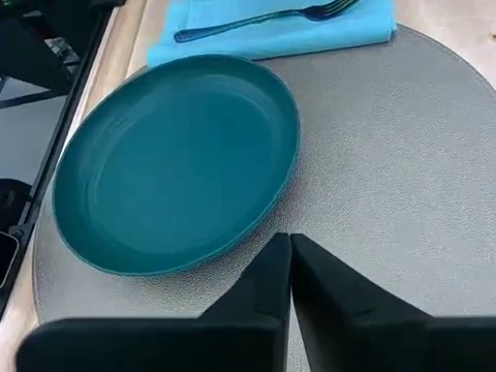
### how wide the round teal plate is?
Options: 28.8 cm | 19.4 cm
19.4 cm

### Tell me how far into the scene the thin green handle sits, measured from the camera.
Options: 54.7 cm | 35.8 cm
35.8 cm

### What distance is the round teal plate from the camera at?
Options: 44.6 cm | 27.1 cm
27.1 cm

